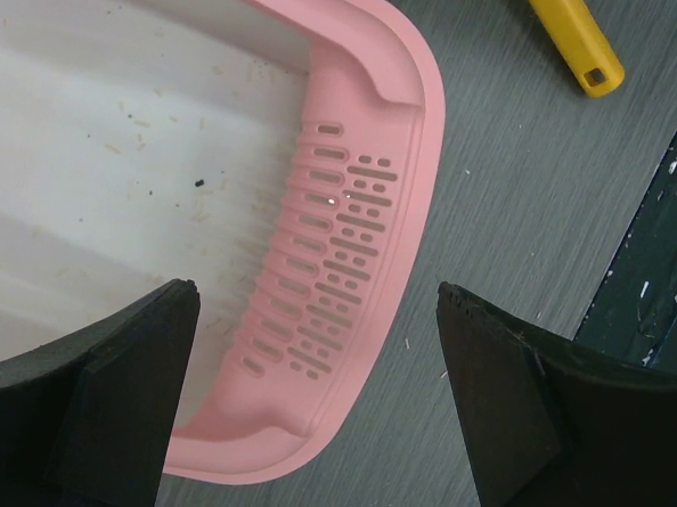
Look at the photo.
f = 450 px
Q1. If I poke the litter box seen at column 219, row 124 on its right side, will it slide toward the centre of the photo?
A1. No.

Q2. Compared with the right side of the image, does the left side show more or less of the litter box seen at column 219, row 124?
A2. More.

